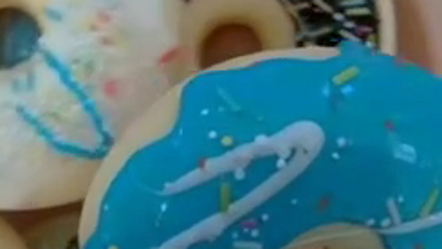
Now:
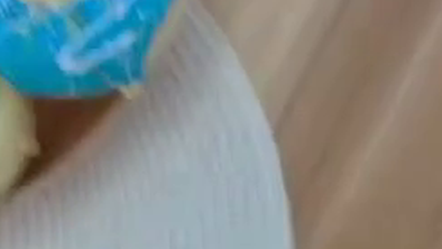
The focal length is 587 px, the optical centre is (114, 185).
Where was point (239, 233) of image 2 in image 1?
out of view
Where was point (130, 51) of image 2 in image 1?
out of view
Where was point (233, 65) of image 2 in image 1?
out of view
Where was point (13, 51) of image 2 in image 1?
out of view
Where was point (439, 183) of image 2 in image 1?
out of view
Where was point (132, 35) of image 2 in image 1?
out of view
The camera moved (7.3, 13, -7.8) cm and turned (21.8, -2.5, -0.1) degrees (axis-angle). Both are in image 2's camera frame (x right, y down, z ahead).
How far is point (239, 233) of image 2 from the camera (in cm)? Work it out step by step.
Same point in image 1: out of view, so can't triangulate
Depth by eye ≈ 21.8 cm
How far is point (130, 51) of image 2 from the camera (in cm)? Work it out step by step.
Same point in image 1: out of view, so can't triangulate
Depth by eye ≈ 18.3 cm
